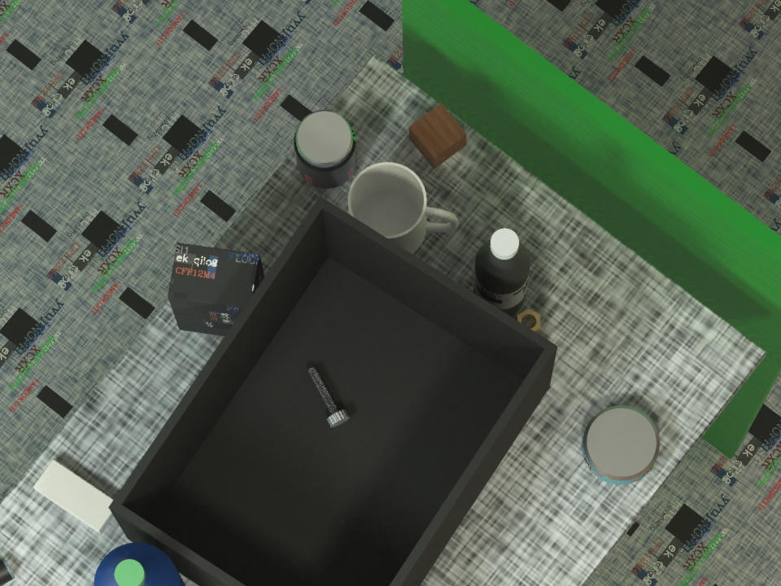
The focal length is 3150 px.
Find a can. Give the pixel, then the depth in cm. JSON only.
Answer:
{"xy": [620, 444], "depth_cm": 347.7}

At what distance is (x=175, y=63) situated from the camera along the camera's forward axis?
15.083 ft

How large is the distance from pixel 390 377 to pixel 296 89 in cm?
113.4

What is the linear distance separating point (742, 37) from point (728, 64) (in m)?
0.046

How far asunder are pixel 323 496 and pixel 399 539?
0.097 meters

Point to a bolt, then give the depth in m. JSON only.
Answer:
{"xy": [327, 398], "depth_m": 3.509}

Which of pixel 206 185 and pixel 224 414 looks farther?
pixel 206 185

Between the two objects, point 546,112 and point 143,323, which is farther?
point 143,323

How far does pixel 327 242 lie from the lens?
11.464 ft

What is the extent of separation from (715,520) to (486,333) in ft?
3.647

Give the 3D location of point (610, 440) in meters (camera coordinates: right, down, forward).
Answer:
(0.243, 0.163, 3.479)

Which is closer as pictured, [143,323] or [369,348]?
[369,348]

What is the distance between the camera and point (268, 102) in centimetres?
458.2

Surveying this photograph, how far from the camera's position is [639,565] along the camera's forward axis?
4.423 metres

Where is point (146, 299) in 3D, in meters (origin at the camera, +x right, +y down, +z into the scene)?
(-0.351, 0.009, 4.518)

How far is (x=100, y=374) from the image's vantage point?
449.3 cm

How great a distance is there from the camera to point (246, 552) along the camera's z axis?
3487 mm

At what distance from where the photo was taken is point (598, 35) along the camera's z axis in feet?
15.091

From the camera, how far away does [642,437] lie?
3.479 m
